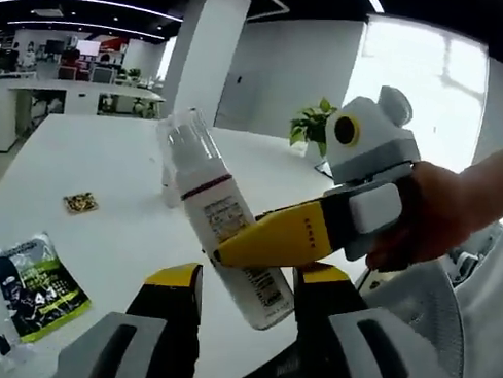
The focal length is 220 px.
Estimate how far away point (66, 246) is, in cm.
22.0
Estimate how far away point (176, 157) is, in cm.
10.2
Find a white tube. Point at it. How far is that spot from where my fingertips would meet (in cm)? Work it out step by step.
Where the fingertips would meet: pixel (240, 248), depth ≈ 12.4 cm
White tube: pixel (218, 212), depth ≈ 9.6 cm
Forward = object depth - fingertip depth = 9.6 - 12.4 = -2.8 cm
Right of the fingertips ≈ -0.9 cm
Down from the fingertips ≈ -2.9 cm
Total distance = sqrt(forward^2 + right^2 + down^2) = sqrt((-2.8)^2 + (-0.9)^2 + (-2.9)^2) = 4.1 cm
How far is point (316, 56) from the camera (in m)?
2.620
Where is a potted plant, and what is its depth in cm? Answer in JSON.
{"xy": [308, 128], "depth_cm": 118.1}
